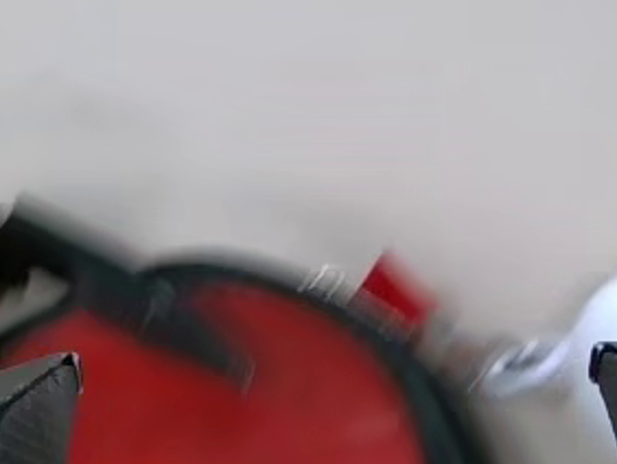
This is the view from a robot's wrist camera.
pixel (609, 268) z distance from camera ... 264 mm
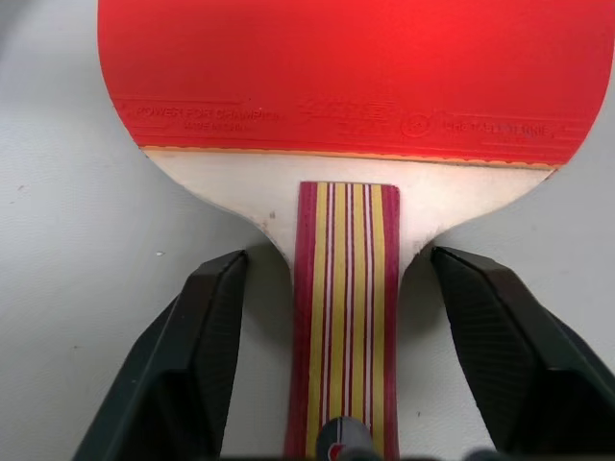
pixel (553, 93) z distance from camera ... 94 mm
